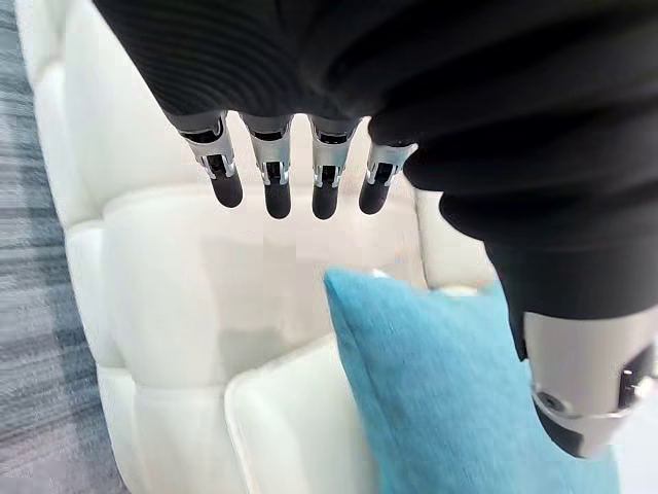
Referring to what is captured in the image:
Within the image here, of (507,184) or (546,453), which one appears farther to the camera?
(546,453)

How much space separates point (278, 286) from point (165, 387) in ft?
0.455

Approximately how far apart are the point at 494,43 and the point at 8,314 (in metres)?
0.620

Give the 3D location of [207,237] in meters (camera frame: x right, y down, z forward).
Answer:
(-0.113, -0.017, 0.269)

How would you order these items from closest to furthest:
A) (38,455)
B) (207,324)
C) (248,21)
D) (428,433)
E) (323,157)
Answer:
(248,21), (323,157), (428,433), (207,324), (38,455)

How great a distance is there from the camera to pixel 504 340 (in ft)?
0.829

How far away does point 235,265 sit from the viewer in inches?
11.11

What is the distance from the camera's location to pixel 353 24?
0.046 meters

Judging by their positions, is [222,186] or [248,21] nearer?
[248,21]

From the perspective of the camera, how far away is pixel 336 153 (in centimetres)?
14.4

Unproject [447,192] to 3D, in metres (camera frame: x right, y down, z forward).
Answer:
(0.024, -0.014, 0.067)

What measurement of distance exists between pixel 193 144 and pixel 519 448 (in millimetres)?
250

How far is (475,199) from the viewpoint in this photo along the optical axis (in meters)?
0.061

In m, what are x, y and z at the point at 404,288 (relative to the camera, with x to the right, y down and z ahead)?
(0.053, 0.025, 0.245)

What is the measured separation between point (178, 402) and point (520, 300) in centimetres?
31.4

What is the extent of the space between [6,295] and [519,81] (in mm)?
619

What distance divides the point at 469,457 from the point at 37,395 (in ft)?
1.867

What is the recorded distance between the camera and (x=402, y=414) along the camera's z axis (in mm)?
208

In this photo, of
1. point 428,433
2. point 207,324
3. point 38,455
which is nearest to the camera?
point 428,433

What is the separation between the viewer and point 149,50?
0.197 ft

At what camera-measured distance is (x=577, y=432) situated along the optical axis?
70 mm

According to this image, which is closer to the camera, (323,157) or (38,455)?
(323,157)

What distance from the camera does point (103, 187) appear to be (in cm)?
30.3
